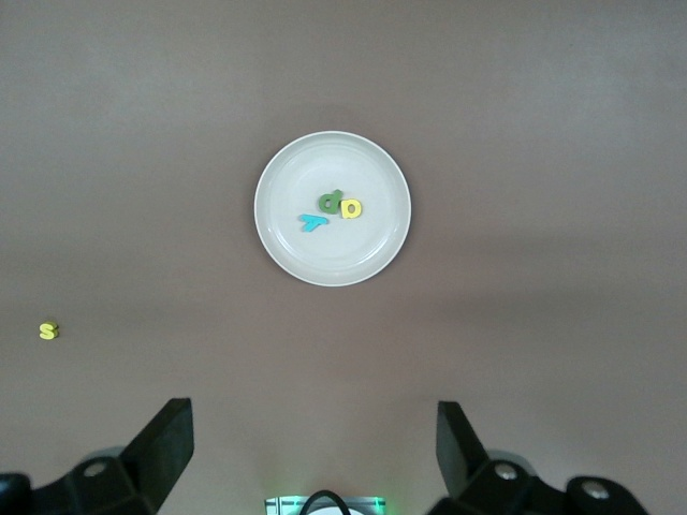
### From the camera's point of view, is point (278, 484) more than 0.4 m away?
yes

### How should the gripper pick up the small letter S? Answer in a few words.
Pinch it gently by its sides

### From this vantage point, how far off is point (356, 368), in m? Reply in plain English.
Measured from the camera, point (356, 368) is 0.611 m away.

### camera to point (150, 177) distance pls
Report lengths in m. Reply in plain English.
The range from the camera to point (150, 177) is 0.539 m.

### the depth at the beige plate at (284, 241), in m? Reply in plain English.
The scene depth at the beige plate at (284, 241) is 0.552 m.

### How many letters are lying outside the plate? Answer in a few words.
Just one letter

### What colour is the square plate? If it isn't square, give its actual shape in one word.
Round

